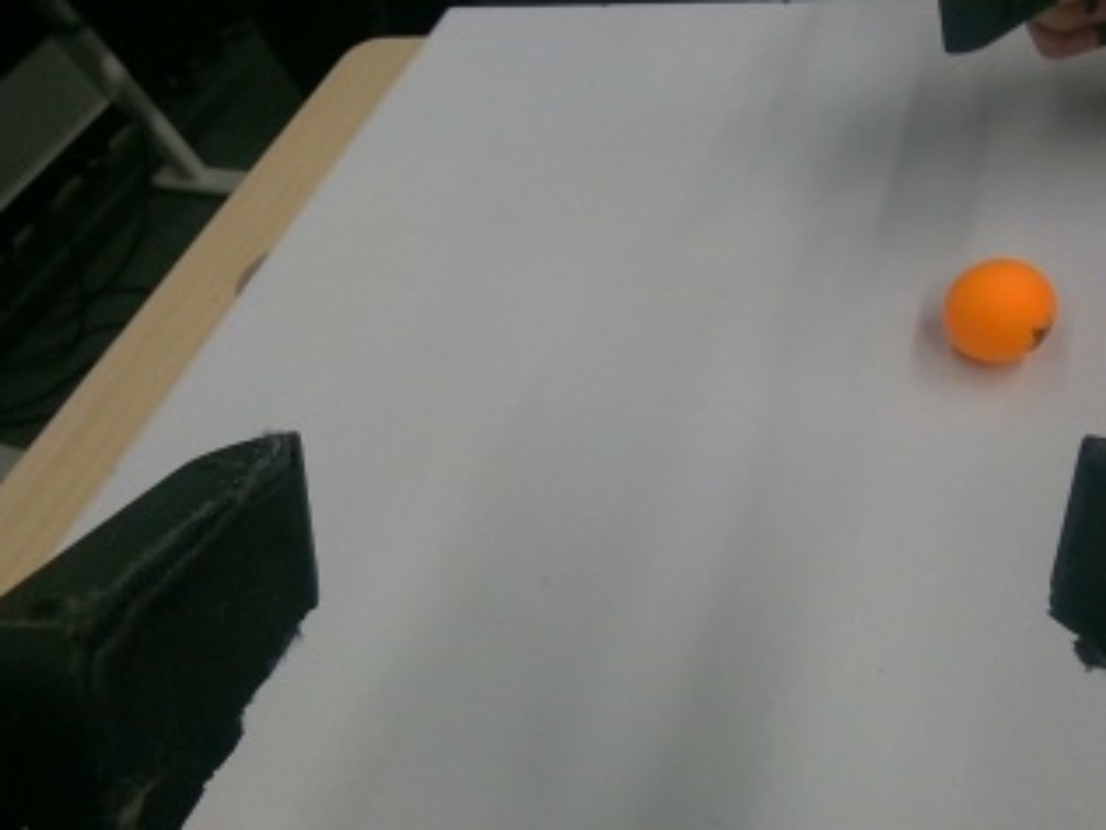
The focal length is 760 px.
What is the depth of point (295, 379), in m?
0.383
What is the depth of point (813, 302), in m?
0.341
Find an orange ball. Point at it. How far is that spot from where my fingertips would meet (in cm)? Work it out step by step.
Where the fingertips would meet: at (685, 453), depth ≈ 11.2 cm
Orange ball: at (999, 309), depth ≈ 28.2 cm
Ahead = object depth - fingertip depth = 28.2 - 11.2 = 17.0 cm
Right of the fingertips ≈ 13.4 cm
Down from the fingertips ≈ -4.3 cm
Distance = sqrt(ahead^2 + right^2 + down^2) = sqrt(17.0^2 + 13.4^2 + (-4.3)^2) = 22.1 cm
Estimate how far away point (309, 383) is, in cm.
38.0
